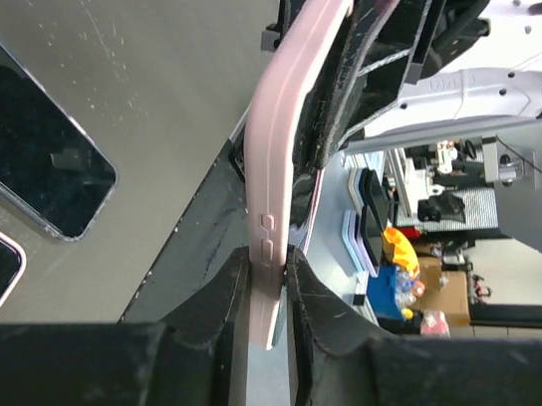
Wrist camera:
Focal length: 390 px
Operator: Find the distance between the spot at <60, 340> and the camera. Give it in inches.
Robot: It's 1.3 in away.
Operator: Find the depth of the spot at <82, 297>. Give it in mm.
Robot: Looks like 286 mm.
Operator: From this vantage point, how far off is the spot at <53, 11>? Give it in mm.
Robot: The camera is 287 mm from the spot at <53, 11>.
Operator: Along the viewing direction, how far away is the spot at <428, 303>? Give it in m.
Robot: Depth: 3.762 m.
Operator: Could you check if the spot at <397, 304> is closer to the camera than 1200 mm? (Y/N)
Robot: N
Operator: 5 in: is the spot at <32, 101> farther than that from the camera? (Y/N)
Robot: Y
